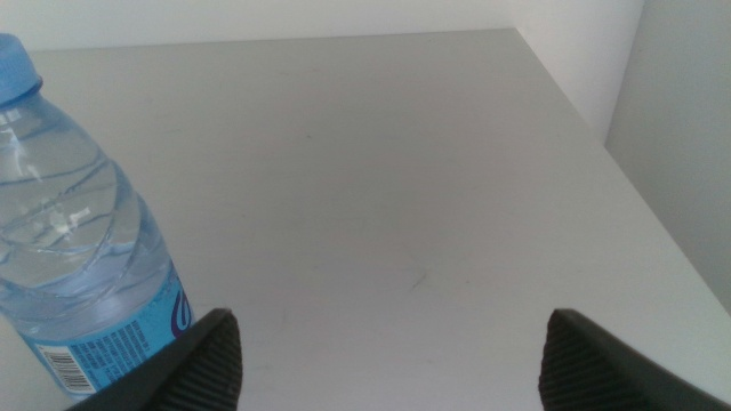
The left/right displacement of the bottle at pixel <95, 307> relative to the tool tip is 104 mm left.
The forward offset of the bottle at pixel <95, 307> from the gripper's fingertips along the tool axis is 62 mm.
